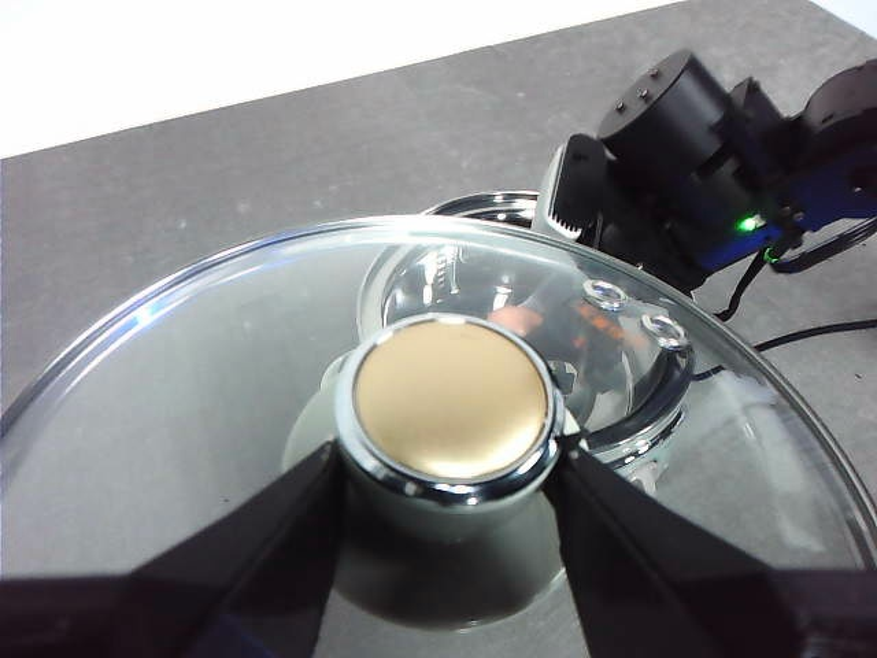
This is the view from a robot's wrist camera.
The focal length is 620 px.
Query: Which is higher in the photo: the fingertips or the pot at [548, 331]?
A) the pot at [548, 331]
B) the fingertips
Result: A
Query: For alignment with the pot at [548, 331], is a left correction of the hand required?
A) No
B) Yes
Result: A
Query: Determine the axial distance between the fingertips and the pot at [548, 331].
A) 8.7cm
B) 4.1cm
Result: A
